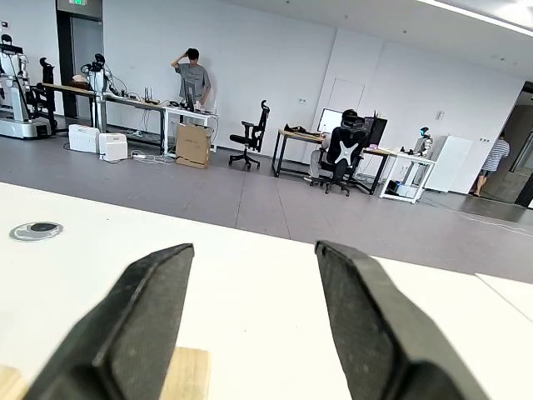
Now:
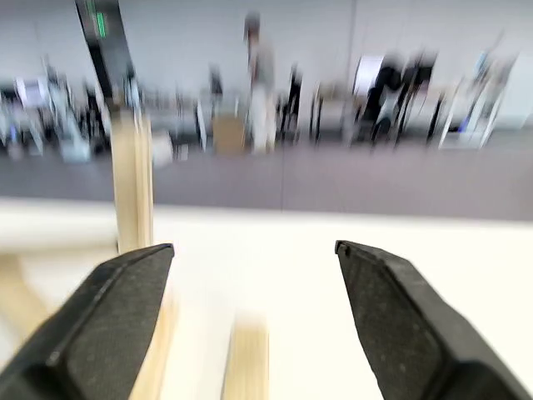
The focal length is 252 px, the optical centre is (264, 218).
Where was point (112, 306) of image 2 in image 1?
on the gripper
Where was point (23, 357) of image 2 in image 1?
on the gripper
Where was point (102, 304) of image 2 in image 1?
on the gripper
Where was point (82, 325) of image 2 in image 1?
on the gripper
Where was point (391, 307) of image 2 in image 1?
on the gripper
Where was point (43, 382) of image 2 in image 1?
on the gripper
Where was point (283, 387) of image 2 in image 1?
out of view
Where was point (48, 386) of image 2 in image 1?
on the gripper
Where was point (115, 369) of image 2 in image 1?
on the gripper
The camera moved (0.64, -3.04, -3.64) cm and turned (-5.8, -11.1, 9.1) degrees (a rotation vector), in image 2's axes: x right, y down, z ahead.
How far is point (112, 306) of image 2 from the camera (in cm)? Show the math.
Match in image 1: it moves with the camera, so can't triangulate
Estimated depth ≈ 6.1 cm
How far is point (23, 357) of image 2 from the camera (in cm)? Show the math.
Match in image 1: it moves with the camera, so can't triangulate
Estimated depth ≈ 4.6 cm
